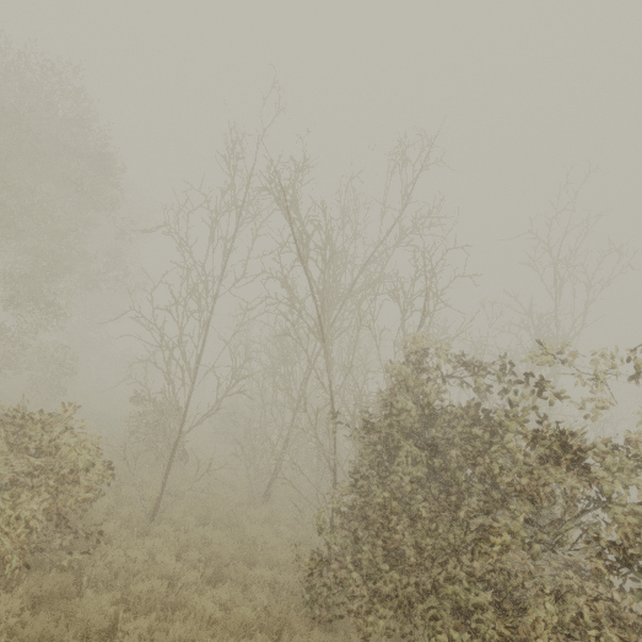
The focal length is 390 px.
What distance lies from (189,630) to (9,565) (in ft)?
9.82

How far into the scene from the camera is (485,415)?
7142 mm

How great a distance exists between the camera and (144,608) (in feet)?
21.5

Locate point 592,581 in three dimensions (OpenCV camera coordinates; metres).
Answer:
(4.71, 4.55, 6.80)

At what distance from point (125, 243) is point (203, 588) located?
1243 inches

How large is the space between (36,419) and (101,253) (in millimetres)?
28406

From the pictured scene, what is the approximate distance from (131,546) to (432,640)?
652 centimetres

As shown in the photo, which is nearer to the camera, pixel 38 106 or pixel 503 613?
pixel 503 613

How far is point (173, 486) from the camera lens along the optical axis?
12.9 metres

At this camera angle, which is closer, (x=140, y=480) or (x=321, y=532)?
(x=321, y=532)

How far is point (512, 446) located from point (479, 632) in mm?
2725

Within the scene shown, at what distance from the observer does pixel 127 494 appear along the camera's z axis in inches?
426

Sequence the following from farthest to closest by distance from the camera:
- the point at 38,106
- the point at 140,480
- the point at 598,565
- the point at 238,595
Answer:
the point at 38,106 > the point at 140,480 > the point at 238,595 > the point at 598,565

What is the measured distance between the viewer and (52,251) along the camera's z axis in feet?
56.9

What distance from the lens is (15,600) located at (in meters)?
5.66

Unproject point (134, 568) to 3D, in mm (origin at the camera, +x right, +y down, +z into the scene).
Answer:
(-3686, 4914, 7359)

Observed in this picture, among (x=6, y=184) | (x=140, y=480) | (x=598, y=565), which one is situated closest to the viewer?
(x=598, y=565)

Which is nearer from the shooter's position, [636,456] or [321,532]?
[636,456]

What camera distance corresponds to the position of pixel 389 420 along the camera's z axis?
774 centimetres

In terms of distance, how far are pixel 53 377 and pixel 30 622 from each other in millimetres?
14747

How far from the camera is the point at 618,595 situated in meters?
6.08

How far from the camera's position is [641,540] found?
17.1 ft

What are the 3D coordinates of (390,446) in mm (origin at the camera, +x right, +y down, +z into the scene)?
(1332, 2433, 7482)
